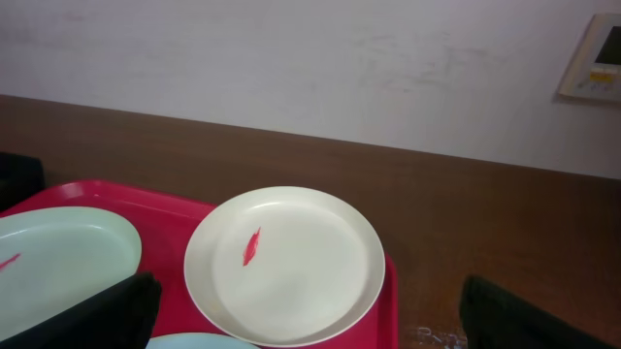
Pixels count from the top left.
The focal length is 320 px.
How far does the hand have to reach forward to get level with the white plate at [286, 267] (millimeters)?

About 173 millimeters

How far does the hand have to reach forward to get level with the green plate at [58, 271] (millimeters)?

About 151 millimeters

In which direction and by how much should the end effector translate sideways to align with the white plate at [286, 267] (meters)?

Left: 0.022 meters

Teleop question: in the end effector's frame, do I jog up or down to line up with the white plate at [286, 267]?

Down

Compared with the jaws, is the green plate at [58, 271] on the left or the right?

Left

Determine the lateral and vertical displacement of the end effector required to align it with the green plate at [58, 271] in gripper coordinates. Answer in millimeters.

Left: 232 millimeters and down: 132 millimeters

